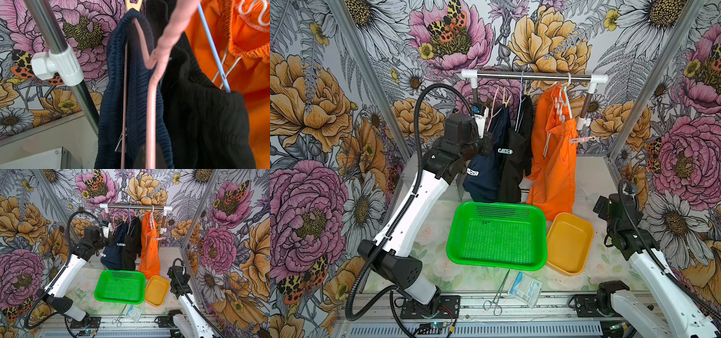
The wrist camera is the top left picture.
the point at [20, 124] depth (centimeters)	56.3
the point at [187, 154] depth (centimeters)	16.4
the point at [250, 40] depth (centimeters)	25.2
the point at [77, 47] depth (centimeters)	42.7
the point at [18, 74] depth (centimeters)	42.6
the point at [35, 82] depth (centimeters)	46.0
